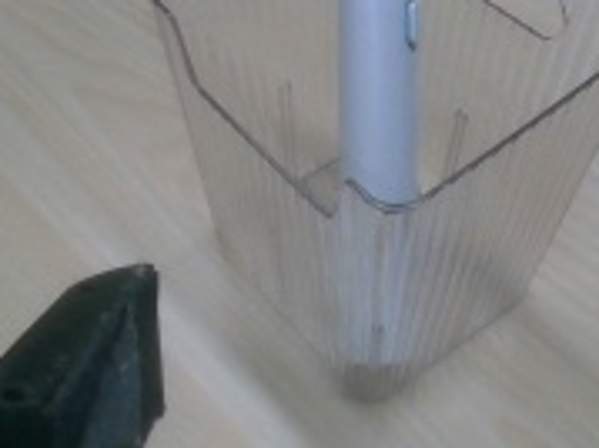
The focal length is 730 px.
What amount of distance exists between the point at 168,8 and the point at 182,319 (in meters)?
0.109

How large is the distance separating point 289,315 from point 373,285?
0.271 feet

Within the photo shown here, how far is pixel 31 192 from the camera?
0.305 meters

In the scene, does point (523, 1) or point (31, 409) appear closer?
point (31, 409)

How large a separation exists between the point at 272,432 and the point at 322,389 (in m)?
0.023

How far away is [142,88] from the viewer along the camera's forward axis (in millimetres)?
346

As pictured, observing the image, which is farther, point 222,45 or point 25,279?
point 25,279

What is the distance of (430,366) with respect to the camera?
24.6cm

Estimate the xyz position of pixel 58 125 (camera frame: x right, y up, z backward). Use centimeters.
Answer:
(-10.7, 4.4, -33.1)

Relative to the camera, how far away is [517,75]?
228 millimetres

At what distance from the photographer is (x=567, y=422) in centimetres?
23.5

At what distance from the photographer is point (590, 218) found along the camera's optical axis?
29.1cm

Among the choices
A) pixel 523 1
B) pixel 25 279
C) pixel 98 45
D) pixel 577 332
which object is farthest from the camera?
pixel 98 45

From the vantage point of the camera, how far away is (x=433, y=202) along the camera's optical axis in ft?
0.524

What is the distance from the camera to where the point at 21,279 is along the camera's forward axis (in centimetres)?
27.8

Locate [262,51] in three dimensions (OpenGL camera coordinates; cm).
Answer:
(-1.2, 5.8, -24.9)

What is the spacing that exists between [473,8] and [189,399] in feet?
0.516

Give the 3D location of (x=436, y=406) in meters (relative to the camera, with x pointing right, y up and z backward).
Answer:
(0.046, -0.061, -0.240)

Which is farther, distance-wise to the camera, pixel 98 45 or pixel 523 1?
pixel 98 45

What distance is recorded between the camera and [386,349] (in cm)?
21.2

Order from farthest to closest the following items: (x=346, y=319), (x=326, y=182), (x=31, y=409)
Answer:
(x=326, y=182), (x=346, y=319), (x=31, y=409)

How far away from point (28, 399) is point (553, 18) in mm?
213

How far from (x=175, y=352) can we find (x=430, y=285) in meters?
0.104
